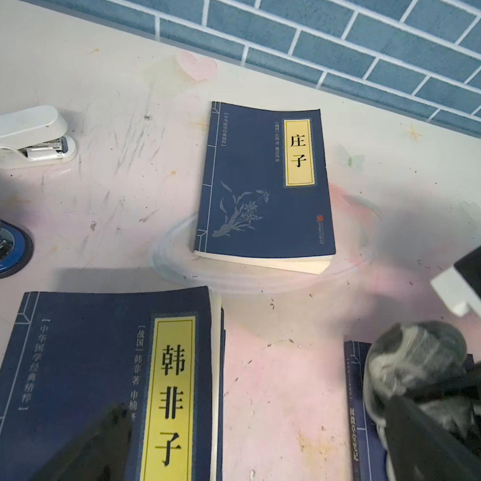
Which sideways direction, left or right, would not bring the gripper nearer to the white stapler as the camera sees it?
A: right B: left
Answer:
A
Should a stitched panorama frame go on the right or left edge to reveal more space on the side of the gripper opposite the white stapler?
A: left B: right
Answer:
B
